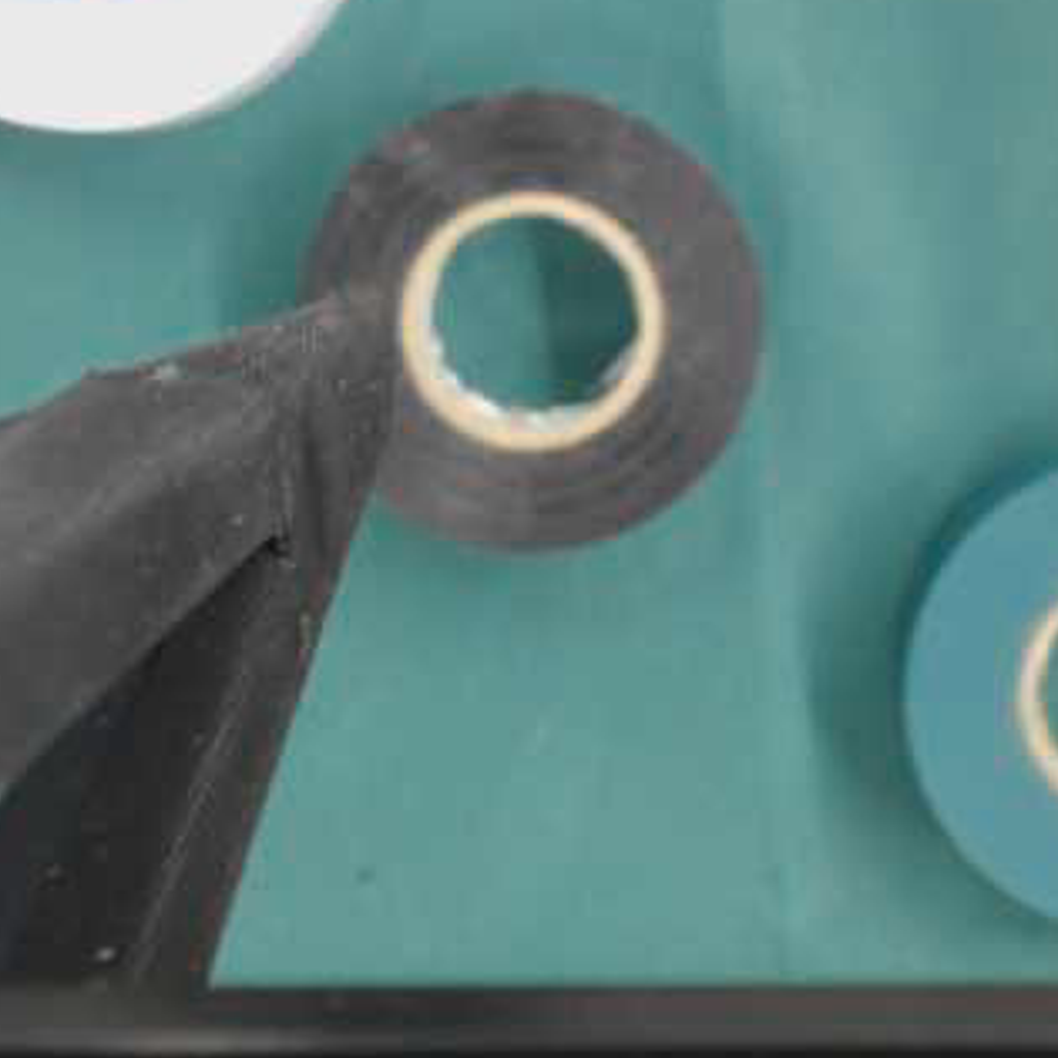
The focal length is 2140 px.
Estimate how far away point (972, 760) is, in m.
0.31
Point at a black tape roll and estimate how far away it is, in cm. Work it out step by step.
Location: (522, 481)
Opposite edges: (472, 103), (618, 529)
Span in the image = √((618 - 472)² + (529 - 103)²) = 450 px
Actual span ≈ 6.4 cm
Distance from the camera = focal length · actual span / span in the image = 2140 · 6.4 / 450 = 30.4 cm
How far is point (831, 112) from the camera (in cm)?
32.4
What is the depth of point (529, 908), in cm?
32.4
